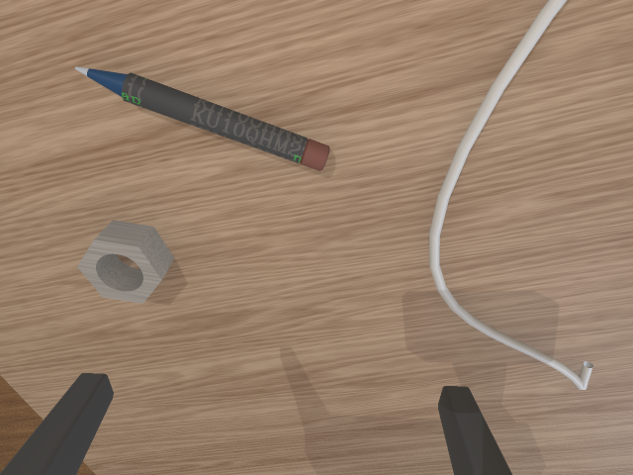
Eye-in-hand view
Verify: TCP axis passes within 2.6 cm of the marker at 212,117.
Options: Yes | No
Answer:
No
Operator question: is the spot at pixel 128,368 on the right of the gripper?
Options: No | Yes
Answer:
No
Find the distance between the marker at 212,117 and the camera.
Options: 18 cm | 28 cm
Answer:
18 cm
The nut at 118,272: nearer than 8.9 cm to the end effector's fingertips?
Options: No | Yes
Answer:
No
